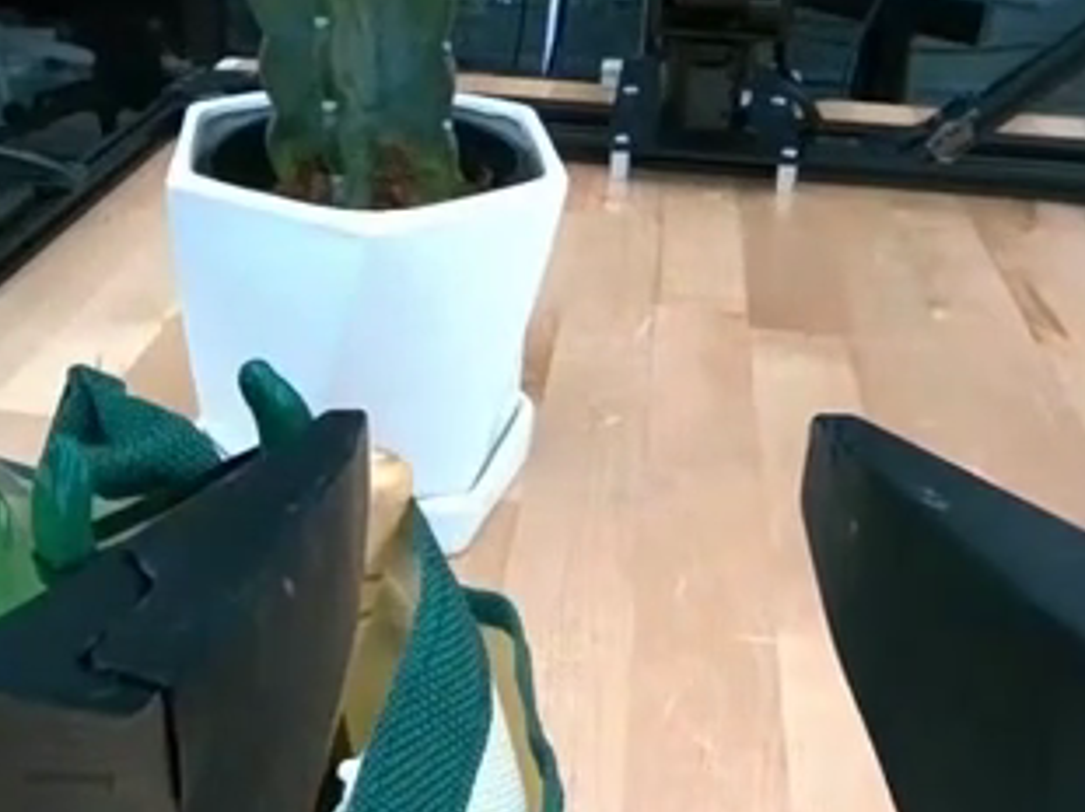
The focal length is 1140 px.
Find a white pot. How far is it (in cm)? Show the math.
Pixel: (379, 302)
Opposite edges: (178, 282), (527, 333)
Span in pixels = √((527 - 178)² + (333 - 282)²) = 353 px
Actual span ≈ 11.5 cm
Distance = focal length · actual span / span in pixels = 1140 · 11.5 / 353 = 37.1 cm
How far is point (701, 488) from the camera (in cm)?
45.0
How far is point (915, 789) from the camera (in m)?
0.085
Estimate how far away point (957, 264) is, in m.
0.633
